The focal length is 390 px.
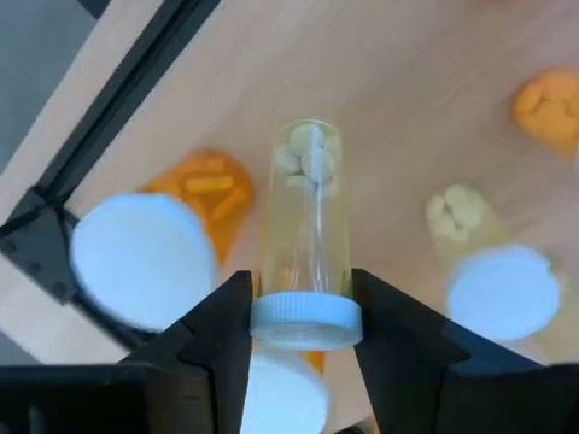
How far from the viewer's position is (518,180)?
0.153m

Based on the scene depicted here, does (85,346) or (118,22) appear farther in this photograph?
(85,346)

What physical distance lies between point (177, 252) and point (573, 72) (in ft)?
0.457

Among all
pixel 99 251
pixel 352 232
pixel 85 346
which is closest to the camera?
pixel 99 251

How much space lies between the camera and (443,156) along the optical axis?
0.154 m

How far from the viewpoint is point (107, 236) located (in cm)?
11.0

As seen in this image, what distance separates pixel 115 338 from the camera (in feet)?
0.903

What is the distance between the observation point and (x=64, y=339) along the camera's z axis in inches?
11.78

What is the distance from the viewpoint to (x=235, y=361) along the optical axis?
78mm

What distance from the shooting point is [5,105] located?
1186 mm

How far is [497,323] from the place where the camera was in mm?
94

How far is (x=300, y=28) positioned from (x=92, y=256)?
0.348 feet

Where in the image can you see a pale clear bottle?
(309, 229)

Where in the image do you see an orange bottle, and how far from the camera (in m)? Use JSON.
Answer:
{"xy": [205, 192], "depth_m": 0.160}

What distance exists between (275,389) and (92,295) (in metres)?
0.067

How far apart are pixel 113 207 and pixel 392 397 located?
0.085 meters

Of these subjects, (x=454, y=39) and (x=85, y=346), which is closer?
(x=454, y=39)

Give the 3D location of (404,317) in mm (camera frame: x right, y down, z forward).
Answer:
(22, 19, 76)

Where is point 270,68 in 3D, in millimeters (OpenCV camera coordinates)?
(-7, -57, 149)
